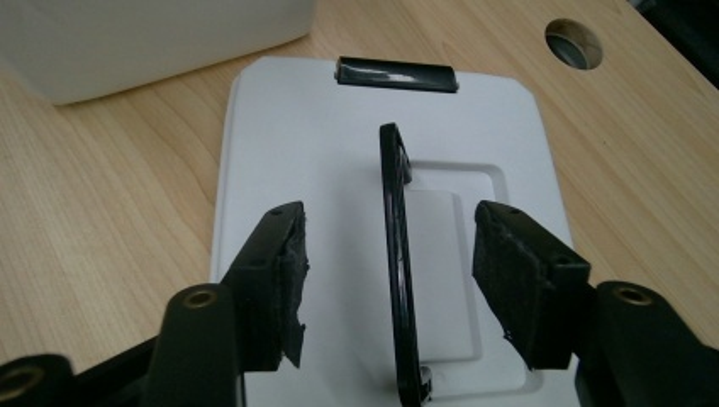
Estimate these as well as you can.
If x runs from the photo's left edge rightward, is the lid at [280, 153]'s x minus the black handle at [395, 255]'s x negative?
Yes
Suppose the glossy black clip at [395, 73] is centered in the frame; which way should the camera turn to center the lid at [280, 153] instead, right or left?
Left
